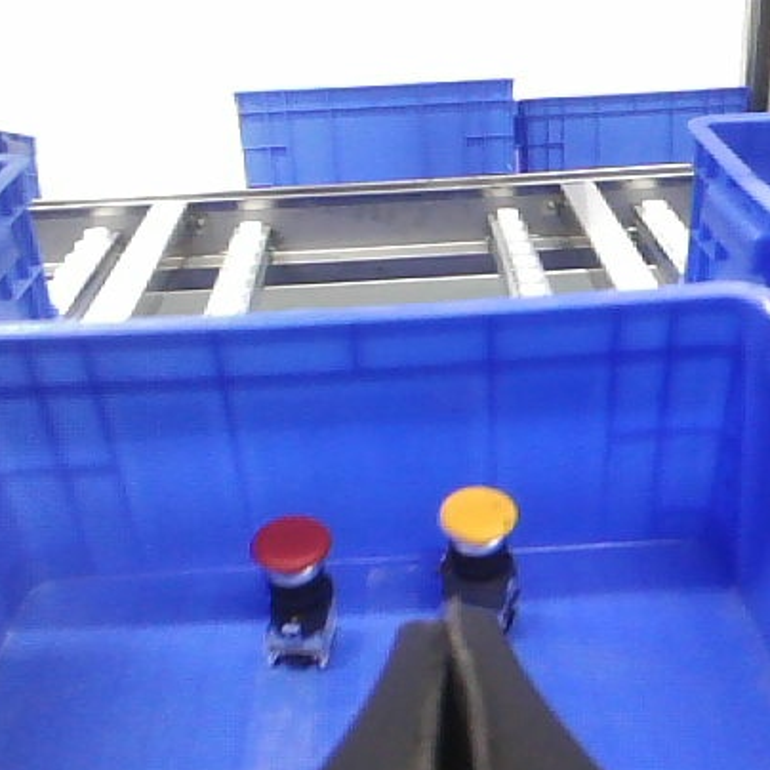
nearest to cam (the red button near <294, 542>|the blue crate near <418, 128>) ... the red button
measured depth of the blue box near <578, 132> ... 185 cm
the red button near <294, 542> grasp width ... 4 cm
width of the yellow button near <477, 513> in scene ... 4 cm
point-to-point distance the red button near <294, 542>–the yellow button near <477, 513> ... 9 cm
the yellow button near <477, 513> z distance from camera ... 46 cm
